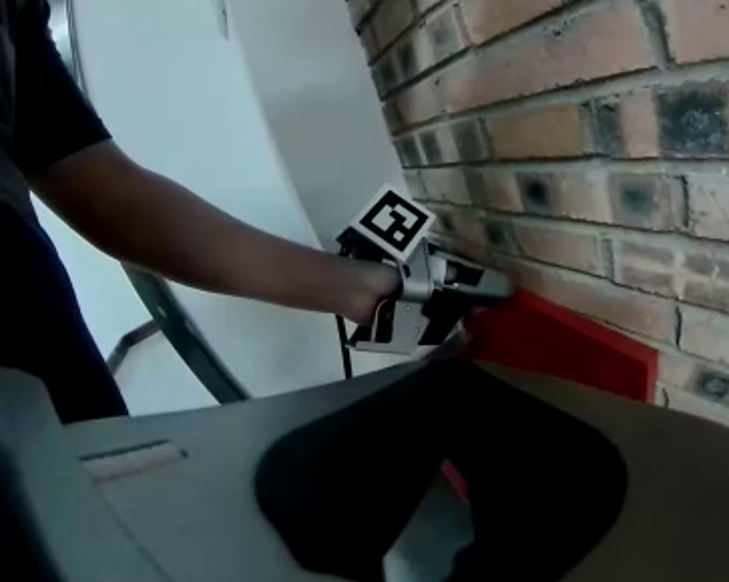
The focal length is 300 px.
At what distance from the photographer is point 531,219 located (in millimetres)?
283

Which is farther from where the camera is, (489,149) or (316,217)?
(316,217)

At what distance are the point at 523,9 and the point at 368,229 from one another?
0.24 meters

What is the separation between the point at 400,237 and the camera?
0.29 m

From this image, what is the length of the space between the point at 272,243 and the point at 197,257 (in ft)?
0.22

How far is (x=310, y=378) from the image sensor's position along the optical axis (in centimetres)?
77.9

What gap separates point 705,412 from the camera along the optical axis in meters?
0.19

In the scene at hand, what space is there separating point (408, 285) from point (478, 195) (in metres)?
0.16

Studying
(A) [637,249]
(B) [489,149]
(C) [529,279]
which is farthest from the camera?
(C) [529,279]

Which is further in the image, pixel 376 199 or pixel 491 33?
pixel 376 199

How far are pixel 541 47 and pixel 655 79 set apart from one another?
9.6cm

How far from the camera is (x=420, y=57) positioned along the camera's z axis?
0.29 m

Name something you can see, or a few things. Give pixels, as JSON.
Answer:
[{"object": "brick wall", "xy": [719, 9]}]

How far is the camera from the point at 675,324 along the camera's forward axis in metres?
0.18

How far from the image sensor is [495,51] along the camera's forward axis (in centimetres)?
19.7

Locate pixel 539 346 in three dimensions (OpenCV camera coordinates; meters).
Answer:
(0.220, 0.082, 0.362)

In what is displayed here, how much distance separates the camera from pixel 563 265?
276 mm

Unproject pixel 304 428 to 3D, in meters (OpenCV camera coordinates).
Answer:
(-0.015, 0.033, 0.075)
